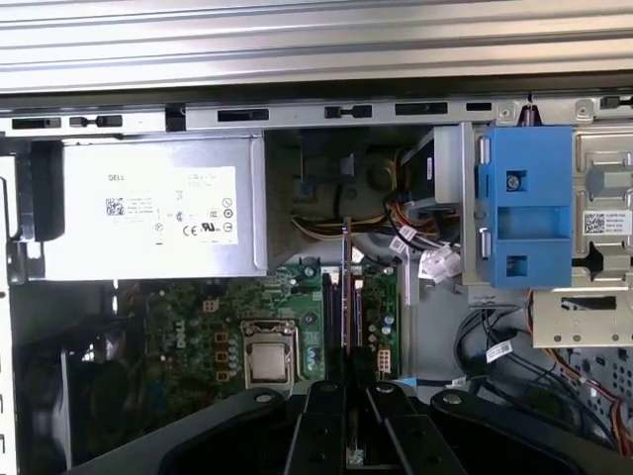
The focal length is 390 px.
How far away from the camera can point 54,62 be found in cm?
19.9

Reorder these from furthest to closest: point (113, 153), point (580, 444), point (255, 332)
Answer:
point (255, 332) → point (113, 153) → point (580, 444)

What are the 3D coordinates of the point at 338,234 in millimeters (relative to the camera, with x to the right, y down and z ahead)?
(19, -7, 353)

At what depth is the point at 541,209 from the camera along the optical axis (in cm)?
20.2

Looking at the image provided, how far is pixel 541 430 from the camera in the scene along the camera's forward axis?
0.09m

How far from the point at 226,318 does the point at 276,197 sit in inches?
6.22

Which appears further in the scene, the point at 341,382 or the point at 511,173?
the point at 511,173

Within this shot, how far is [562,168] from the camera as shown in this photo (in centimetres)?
19.4

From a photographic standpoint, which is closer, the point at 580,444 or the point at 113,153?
the point at 580,444

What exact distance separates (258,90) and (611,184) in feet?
0.61

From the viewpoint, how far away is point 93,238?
0.720 feet

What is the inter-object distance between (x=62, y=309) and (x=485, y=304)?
30.8 cm

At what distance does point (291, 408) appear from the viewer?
112 millimetres

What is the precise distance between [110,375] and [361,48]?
26.4cm

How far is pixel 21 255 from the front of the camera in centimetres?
21.4

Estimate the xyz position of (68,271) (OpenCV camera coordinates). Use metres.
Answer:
(-0.142, 0.017, 0.221)

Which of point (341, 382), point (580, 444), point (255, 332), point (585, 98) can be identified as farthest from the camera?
point (255, 332)

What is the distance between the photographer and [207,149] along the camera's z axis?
214mm

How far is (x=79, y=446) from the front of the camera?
235 millimetres

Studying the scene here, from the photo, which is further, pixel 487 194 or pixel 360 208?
pixel 360 208

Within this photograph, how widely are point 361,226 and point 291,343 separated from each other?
12.5 cm

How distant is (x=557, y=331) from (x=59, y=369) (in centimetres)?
28.3

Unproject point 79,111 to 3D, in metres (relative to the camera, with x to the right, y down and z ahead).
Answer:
(-0.126, -0.069, 0.206)
